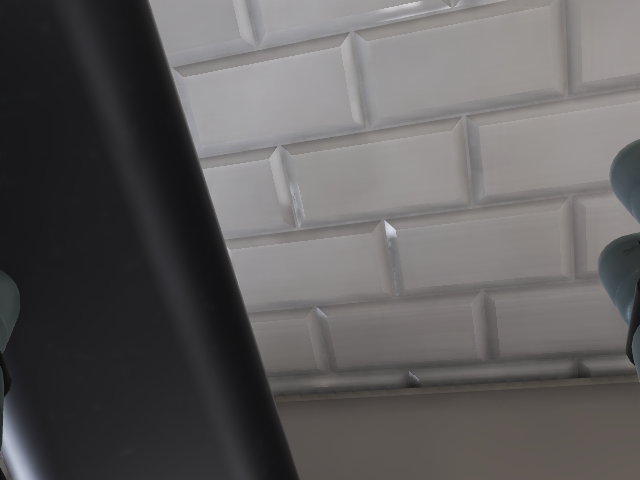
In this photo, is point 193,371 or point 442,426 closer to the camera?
point 193,371

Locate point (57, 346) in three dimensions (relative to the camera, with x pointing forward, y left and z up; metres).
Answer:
(0.200, 0.092, -0.037)

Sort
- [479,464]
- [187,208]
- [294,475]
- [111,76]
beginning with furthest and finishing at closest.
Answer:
[479,464] > [294,475] > [187,208] > [111,76]

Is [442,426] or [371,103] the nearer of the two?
[371,103]

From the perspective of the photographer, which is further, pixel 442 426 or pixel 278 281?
pixel 278 281

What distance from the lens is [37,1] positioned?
171 millimetres

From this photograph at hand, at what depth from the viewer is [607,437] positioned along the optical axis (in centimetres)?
44.4

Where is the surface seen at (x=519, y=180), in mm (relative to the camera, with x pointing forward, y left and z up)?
(455, -159, 48)

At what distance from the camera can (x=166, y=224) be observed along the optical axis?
20.2 cm

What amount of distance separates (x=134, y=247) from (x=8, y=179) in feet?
0.146

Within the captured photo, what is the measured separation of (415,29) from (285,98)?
0.113 m

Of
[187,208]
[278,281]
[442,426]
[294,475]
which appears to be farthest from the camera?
[278,281]

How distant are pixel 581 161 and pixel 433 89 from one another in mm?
128

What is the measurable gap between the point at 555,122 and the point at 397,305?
0.203 meters

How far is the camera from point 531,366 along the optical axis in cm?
52.2

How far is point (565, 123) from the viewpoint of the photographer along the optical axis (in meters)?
0.433

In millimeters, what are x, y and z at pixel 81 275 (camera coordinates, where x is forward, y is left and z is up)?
(196, 82, -12)

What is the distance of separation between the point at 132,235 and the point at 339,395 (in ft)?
1.317

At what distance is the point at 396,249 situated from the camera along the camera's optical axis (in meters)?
0.496

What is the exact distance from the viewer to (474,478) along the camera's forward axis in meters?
0.432

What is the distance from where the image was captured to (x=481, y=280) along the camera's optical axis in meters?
0.494

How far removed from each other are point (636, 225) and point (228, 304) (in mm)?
370

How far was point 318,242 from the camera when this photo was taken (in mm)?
505
